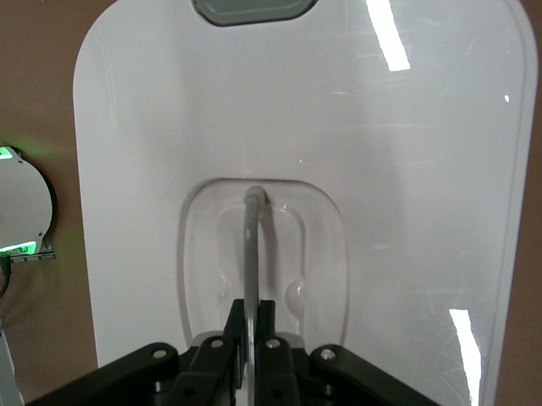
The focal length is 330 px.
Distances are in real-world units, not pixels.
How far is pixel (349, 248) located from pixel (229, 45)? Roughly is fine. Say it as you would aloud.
four inches

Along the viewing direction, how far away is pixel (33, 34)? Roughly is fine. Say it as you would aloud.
twenty inches

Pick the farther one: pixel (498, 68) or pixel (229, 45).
pixel (498, 68)

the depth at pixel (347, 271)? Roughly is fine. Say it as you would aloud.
six inches

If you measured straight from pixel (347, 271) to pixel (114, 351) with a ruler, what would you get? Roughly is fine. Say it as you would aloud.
five inches

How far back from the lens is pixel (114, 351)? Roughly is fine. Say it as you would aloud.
seven inches

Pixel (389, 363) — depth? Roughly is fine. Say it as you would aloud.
seven inches

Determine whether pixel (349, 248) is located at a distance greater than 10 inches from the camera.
no

